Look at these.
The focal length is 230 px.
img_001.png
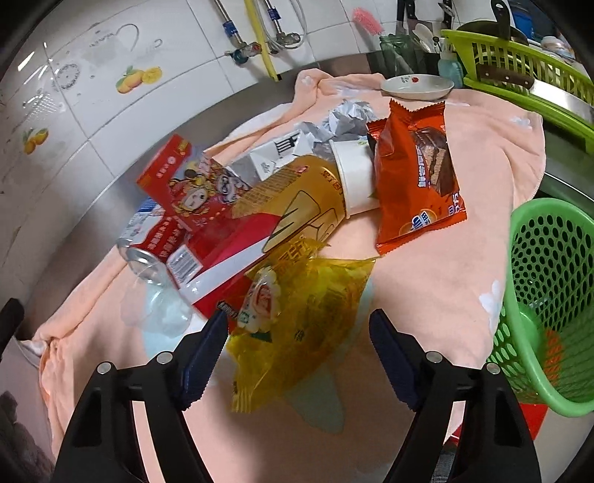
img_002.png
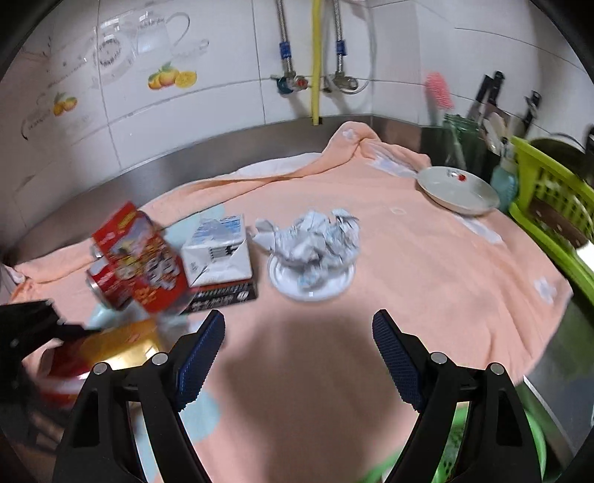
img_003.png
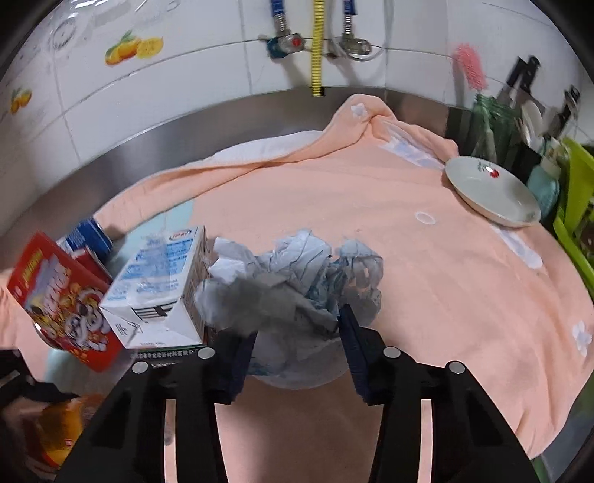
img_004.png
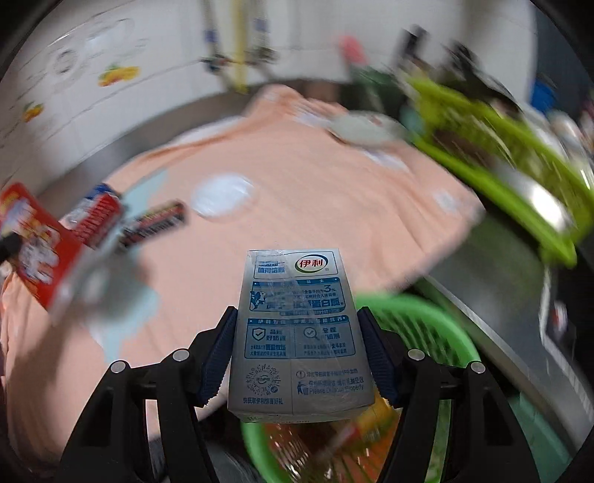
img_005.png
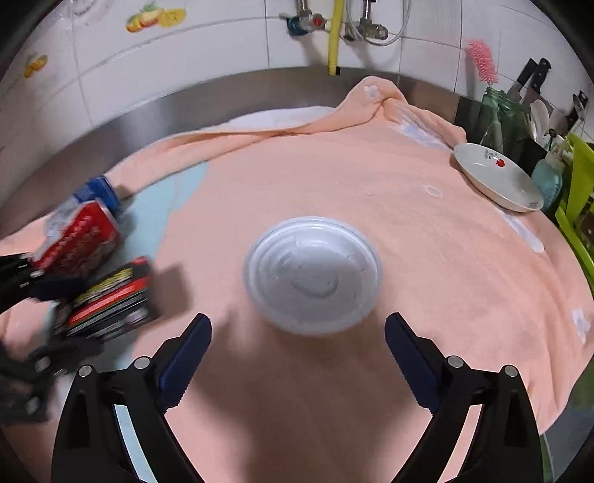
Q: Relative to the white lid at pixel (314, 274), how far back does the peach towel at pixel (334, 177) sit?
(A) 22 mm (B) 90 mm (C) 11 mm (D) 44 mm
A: (B)
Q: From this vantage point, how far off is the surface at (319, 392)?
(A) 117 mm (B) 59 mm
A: (A)
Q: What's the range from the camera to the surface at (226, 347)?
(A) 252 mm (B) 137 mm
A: (B)
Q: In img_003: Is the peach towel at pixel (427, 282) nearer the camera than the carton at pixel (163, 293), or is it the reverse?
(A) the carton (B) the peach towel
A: (A)
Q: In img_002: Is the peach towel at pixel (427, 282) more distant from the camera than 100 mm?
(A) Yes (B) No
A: (A)
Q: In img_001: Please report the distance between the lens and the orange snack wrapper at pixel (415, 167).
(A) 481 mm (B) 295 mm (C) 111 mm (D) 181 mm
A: (C)
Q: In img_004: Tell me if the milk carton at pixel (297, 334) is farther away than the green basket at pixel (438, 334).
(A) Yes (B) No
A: (B)
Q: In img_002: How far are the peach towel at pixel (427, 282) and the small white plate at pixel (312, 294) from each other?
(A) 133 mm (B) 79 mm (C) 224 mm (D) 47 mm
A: (A)
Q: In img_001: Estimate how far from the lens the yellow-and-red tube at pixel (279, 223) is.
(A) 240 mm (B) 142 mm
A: (B)
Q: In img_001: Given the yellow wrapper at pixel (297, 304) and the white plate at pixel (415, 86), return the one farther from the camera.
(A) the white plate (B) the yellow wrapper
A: (A)
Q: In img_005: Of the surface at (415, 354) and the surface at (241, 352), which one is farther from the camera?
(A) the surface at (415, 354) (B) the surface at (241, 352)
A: (B)
